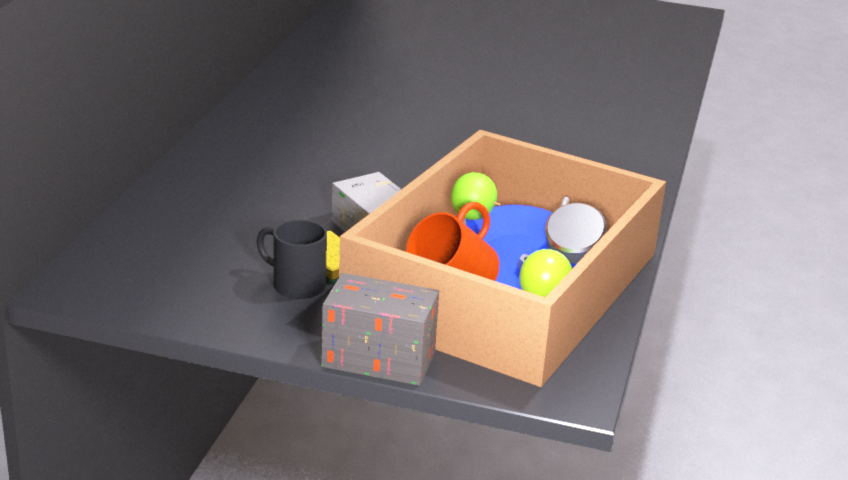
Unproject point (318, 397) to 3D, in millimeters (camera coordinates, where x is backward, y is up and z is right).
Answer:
(-2842, -329, -220)

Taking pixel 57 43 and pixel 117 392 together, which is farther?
pixel 117 392

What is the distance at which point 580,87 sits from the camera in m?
2.543

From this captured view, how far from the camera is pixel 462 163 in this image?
201.3cm

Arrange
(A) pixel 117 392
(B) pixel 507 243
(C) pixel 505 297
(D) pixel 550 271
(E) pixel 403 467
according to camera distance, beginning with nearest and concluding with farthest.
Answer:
(C) pixel 505 297
(D) pixel 550 271
(B) pixel 507 243
(A) pixel 117 392
(E) pixel 403 467

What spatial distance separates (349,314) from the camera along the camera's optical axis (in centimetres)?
166.3

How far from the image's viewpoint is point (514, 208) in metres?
1.961

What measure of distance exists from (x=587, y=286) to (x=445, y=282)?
19.0 cm

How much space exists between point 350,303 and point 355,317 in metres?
0.019

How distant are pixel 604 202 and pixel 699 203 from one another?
1.771 m

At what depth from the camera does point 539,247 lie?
6.318 feet

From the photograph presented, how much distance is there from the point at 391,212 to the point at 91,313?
419 mm

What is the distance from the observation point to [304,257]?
5.965 ft

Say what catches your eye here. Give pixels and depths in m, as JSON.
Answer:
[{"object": "mug", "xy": [297, 257], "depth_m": 1.817}, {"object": "box", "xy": [379, 328], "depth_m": 1.662}]

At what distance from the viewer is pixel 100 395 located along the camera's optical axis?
2135mm

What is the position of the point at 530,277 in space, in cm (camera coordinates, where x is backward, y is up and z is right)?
(-179.0, -4.9, 14.0)

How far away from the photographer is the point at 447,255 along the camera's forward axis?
6.116 feet

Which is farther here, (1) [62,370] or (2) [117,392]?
(2) [117,392]
